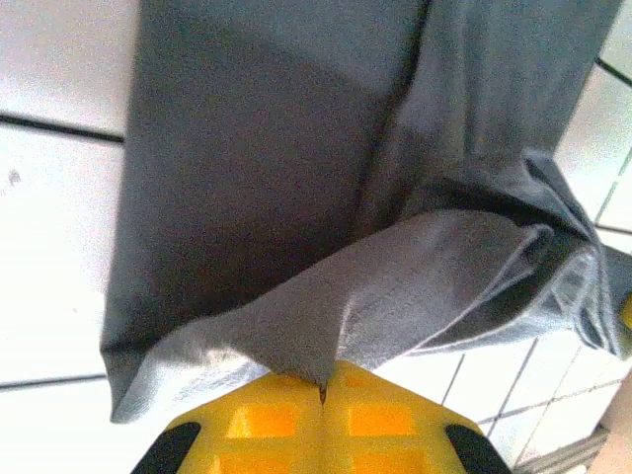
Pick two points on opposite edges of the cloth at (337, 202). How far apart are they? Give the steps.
Actual size: about 17.0 cm
Endpoints: (118, 212), (570, 192)
Apparent size = sqrt((570 - 118)^2 + (212 - 192)^2) = 452 px
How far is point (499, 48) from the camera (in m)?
0.195
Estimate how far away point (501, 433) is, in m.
0.396
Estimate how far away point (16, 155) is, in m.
0.121
